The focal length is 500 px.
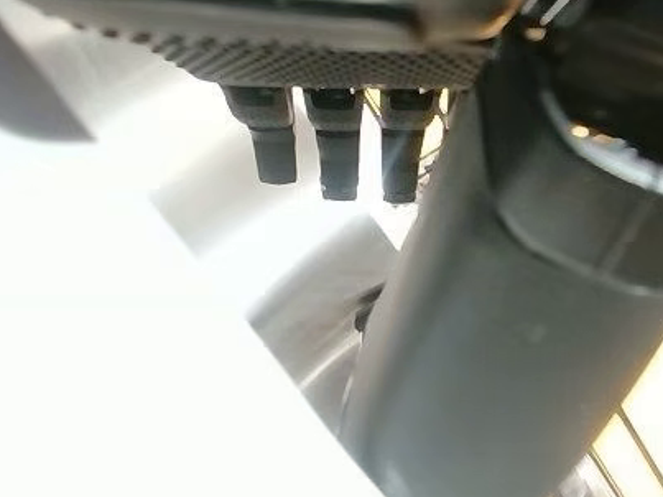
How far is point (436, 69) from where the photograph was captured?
7.5 centimetres

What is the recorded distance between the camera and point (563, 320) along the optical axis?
0.057m

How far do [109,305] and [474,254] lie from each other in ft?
0.339

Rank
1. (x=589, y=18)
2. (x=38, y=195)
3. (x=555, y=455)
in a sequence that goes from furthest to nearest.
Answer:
(x=38, y=195)
(x=555, y=455)
(x=589, y=18)

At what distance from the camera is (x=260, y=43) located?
6.7 centimetres

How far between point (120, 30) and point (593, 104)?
5.8cm

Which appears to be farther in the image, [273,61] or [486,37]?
[273,61]

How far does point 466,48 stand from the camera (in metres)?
0.065

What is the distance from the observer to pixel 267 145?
147 mm

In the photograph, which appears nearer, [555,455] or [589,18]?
[589,18]

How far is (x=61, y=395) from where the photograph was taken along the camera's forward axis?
0.217 feet

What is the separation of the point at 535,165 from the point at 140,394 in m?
0.054

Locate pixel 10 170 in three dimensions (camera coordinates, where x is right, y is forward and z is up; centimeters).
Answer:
(-6.6, 11.3, 1.6)

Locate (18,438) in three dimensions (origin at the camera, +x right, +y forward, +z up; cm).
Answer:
(-3.1, 5.4, -1.9)

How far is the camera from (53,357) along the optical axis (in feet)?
0.364

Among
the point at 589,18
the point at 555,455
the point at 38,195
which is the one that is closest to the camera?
the point at 589,18

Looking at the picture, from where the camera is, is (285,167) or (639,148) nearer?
(639,148)

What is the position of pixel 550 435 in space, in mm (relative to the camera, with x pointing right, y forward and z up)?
(30, 67, -26)

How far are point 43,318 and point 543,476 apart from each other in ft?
0.346

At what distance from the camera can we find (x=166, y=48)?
7.3 centimetres

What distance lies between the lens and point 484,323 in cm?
6.1
